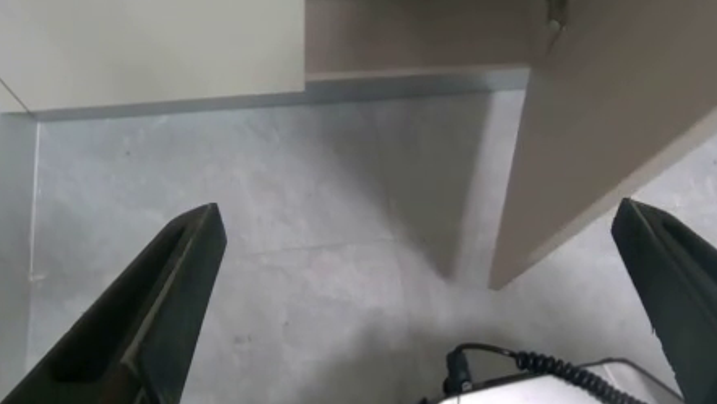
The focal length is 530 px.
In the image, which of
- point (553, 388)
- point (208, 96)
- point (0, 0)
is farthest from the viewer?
point (208, 96)

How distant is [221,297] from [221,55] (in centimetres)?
36.0

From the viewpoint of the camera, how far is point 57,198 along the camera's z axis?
34.35 inches

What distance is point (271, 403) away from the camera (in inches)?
30.18

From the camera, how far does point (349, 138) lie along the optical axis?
962 millimetres

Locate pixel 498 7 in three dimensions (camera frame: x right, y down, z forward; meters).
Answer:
(0.249, -0.341, 0.936)

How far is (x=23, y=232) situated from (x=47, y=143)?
6.63 inches

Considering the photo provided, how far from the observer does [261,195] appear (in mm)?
907

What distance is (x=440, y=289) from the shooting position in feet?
2.817

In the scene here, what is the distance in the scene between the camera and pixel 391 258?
87.7 centimetres

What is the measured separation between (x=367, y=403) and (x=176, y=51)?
22.28 inches

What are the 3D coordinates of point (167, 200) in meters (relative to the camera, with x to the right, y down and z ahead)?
(-0.312, -0.002, 0.889)

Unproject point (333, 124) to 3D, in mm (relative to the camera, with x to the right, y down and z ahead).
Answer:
(-42, -140, 971)

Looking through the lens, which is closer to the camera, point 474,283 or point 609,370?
point 609,370

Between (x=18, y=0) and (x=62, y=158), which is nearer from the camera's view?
(x=18, y=0)

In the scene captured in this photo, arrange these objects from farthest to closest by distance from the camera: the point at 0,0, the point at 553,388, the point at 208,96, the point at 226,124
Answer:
1. the point at 226,124
2. the point at 208,96
3. the point at 0,0
4. the point at 553,388

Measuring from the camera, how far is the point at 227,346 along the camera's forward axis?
2.619ft

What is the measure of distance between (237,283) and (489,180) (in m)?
0.474

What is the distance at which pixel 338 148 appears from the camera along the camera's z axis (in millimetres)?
953

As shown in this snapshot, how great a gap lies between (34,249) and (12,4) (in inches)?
15.20

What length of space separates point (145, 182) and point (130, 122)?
0.379 feet

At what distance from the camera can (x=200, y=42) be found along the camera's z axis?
0.717 metres

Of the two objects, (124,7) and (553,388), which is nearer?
(553,388)
